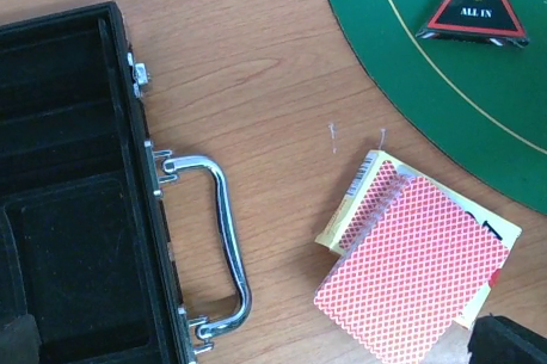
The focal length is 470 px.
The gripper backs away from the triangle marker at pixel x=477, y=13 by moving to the left.
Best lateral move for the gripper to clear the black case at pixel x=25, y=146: right.
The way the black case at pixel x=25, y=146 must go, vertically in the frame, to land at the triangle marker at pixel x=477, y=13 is up.
